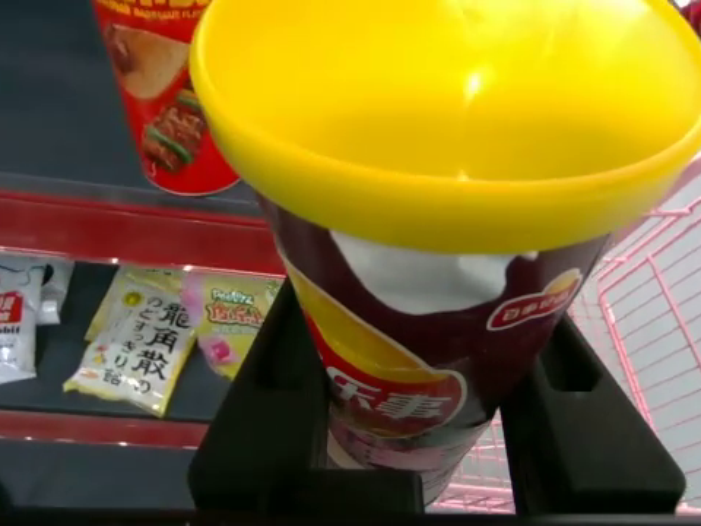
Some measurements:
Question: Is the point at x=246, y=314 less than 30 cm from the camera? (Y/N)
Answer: N

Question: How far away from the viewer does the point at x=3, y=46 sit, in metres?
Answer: 0.374 m

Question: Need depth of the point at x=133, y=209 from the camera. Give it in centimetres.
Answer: 29.1 cm

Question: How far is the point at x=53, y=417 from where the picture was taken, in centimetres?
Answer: 62.4 cm

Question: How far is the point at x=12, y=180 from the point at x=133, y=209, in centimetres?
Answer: 7.2 cm

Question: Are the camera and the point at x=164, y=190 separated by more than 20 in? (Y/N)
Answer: N

